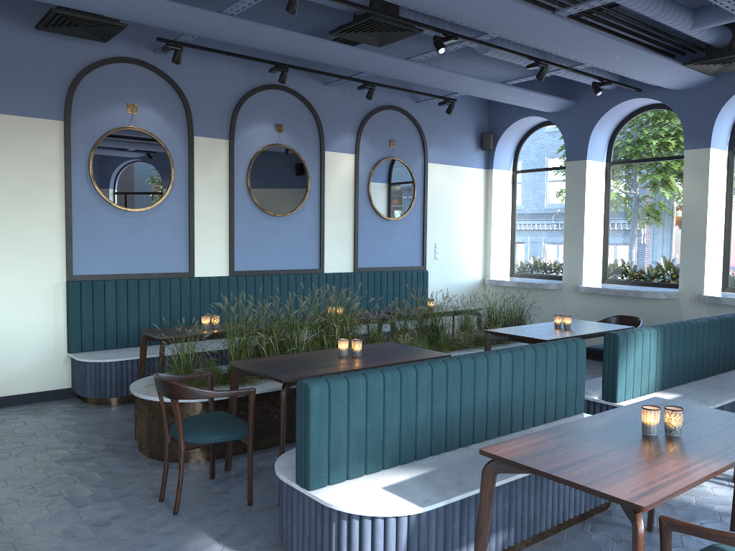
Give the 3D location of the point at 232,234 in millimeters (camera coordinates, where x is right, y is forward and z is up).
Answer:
(-1525, 7213, 460)

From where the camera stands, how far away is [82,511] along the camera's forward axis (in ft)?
12.1

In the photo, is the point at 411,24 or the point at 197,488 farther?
the point at 411,24

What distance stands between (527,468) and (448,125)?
7.51 metres

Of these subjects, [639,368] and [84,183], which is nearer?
[639,368]

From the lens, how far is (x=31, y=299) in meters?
5.99

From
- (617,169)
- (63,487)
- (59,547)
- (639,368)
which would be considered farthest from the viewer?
(617,169)

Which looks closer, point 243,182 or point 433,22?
point 433,22

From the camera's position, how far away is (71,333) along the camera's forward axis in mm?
6145

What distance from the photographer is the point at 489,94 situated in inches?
309

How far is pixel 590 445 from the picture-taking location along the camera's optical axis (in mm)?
2646

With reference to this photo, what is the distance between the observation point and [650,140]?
8352mm

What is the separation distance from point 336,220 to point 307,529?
552 cm

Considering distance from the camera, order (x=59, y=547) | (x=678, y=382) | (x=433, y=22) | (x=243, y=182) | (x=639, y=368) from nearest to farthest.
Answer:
(x=59, y=547) → (x=639, y=368) → (x=678, y=382) → (x=433, y=22) → (x=243, y=182)

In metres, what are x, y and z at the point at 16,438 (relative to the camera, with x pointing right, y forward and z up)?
(-2.76, 5.00, -1.28)

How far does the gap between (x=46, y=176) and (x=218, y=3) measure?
2.36m

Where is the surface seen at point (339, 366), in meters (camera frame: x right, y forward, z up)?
(-0.18, 4.20, -0.60)

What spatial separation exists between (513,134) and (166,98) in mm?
5333

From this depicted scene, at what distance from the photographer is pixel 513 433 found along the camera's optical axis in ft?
12.4

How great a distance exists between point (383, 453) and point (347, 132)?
5703 millimetres

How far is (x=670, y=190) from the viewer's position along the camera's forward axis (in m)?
8.17

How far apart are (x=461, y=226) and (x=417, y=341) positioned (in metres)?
3.93

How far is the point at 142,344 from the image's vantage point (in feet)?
18.6
